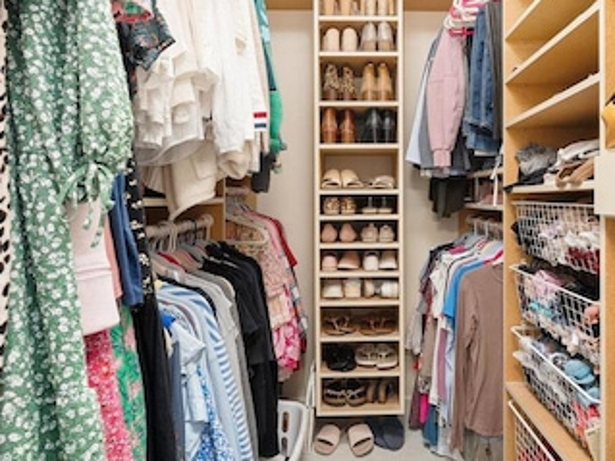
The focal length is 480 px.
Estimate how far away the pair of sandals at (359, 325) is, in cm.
234.8
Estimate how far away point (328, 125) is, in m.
2.262
